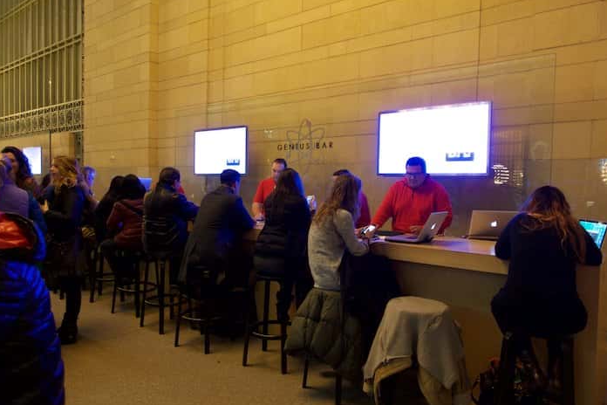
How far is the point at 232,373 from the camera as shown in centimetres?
320

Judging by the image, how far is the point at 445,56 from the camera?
4.49 m

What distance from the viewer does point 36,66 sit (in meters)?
11.3

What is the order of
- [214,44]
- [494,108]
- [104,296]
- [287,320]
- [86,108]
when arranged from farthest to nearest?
[86,108], [214,44], [104,296], [494,108], [287,320]

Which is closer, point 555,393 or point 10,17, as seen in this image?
point 555,393

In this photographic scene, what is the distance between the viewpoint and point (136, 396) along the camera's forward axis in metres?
2.85

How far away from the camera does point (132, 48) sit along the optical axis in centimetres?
800

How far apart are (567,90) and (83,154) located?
8.85 m

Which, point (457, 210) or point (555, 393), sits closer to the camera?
point (555, 393)

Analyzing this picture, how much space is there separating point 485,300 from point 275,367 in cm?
158

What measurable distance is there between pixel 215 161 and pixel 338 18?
8.55ft

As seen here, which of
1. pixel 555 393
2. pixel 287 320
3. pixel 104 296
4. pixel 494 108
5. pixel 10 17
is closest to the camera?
pixel 555 393

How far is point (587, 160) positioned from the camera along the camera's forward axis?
374 cm

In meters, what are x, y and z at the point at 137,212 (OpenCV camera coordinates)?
(-1.60, 0.10, 4.36)

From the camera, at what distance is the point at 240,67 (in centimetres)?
649

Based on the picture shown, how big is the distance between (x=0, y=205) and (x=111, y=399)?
1.39m

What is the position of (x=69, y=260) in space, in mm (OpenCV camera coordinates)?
(-1879, 465, 3645)

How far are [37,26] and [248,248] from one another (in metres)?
10.5

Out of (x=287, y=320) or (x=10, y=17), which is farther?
(x=10, y=17)

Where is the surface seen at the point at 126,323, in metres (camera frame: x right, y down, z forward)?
(-1.67, 1.14, 4.28)

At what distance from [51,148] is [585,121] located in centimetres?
1052

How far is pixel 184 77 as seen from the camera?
7295 millimetres

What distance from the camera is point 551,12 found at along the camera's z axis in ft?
12.7
